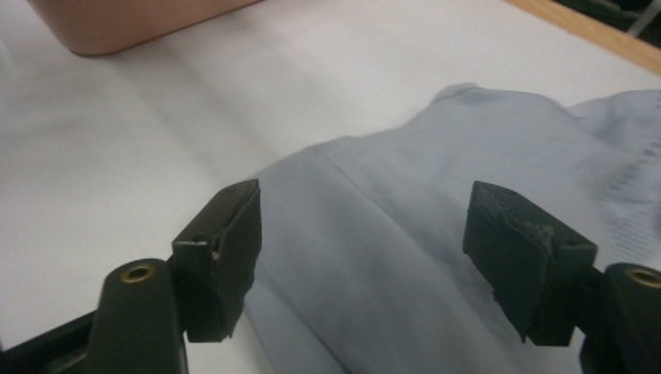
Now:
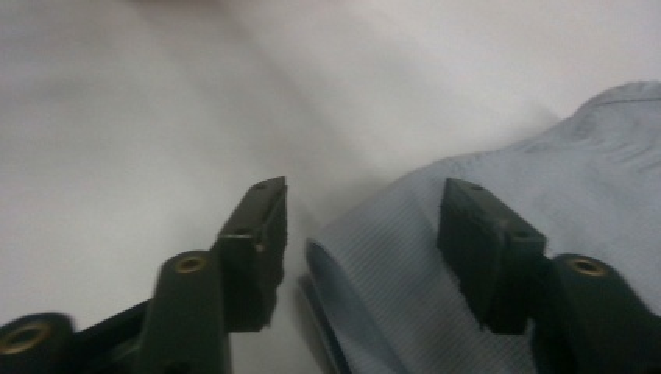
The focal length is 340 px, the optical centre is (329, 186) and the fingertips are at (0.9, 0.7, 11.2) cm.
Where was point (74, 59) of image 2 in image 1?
[71, 106]
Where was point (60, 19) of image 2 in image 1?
[61, 79]
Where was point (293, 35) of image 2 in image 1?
[233, 74]
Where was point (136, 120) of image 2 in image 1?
[116, 144]
